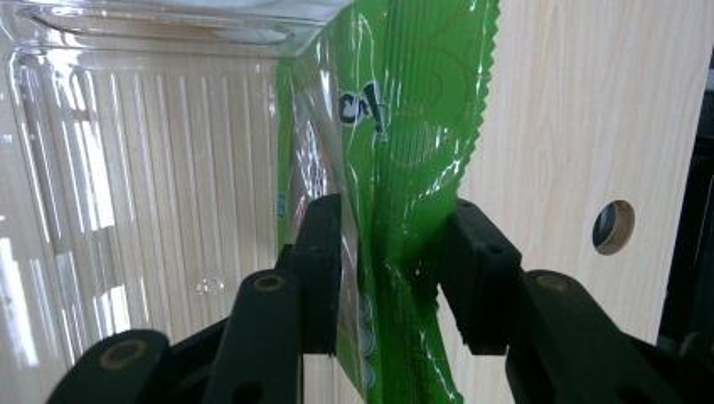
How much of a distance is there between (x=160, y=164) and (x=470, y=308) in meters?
0.176

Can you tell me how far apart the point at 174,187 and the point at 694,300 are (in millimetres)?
1022

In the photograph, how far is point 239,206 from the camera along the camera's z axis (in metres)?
0.209

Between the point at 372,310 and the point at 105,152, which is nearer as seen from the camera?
the point at 372,310

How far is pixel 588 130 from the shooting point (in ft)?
0.914

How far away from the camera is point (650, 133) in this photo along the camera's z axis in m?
0.301

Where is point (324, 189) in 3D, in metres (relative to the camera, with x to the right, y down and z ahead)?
(-0.010, -0.004, 0.119)

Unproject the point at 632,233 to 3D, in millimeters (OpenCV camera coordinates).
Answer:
(243, 28, 320)

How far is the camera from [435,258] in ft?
0.307

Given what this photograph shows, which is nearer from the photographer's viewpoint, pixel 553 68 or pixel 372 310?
pixel 372 310

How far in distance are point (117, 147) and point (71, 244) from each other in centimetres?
5.6

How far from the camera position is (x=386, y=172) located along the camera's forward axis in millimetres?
87

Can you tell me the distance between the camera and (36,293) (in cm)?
18.6

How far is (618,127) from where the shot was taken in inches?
11.33

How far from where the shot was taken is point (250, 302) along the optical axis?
2.50 inches

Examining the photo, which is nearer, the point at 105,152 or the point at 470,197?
the point at 105,152

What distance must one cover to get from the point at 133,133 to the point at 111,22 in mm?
52
